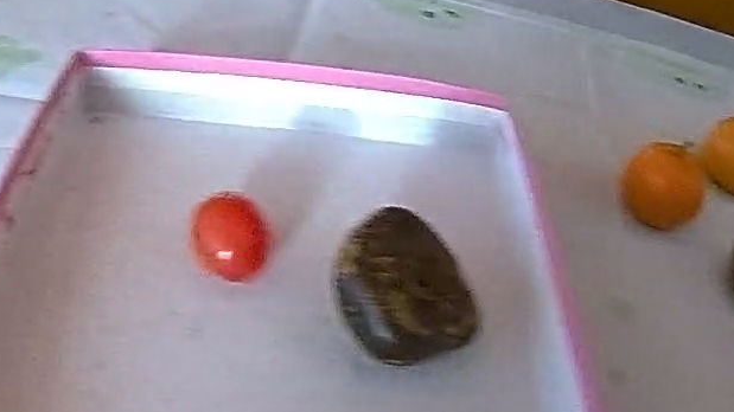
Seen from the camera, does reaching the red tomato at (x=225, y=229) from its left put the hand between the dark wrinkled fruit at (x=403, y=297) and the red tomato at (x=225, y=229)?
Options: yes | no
no
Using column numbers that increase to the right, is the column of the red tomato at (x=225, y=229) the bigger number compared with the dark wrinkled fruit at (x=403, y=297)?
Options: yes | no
no
